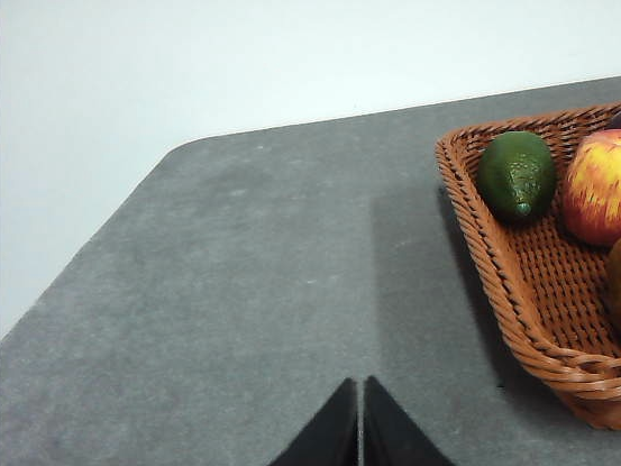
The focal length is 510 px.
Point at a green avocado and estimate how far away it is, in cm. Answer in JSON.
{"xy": [518, 175], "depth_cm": 35.0}
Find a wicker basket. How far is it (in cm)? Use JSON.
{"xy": [500, 271], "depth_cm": 25.3}
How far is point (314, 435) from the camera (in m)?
0.094
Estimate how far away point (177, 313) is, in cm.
36.4
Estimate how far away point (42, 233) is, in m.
0.788
